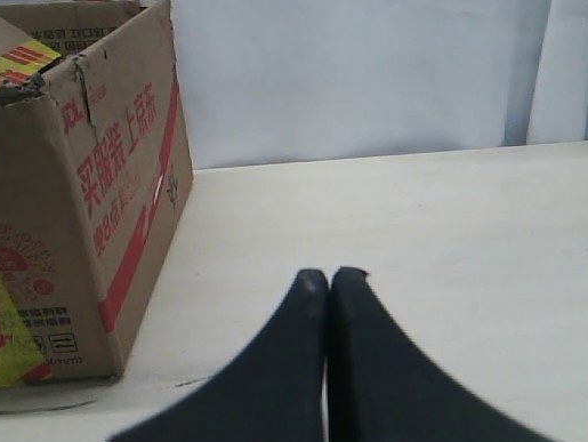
The point at <167, 422> has a depth from the camera of 6.3 cm.
Between the point at <336, 87> and the point at <480, 221>, the one closer to the camera is the point at <480, 221>.
Relative to the point at <380, 363>, the point at <355, 139> is further back by 63.3 cm.
The z-distance from the camera to the point at <566, 207> is 58.0 cm.
A straight line from the point at <566, 207> to the point at <336, 87> would be 29.3 cm long.
The straight-line distance between the point at <380, 363> and the point at <167, 422> is 3.1 cm.
Between the point at <355, 139> and the point at <507, 43>, the distance is 21.7 cm.
From where the picture was taken, the point at <507, 43> is about 66.4 cm away.
